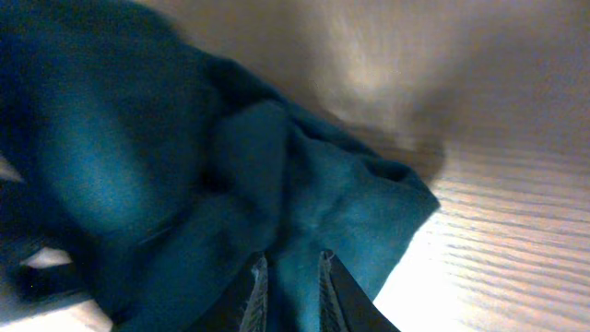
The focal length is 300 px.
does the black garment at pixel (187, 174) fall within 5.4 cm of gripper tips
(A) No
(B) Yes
A

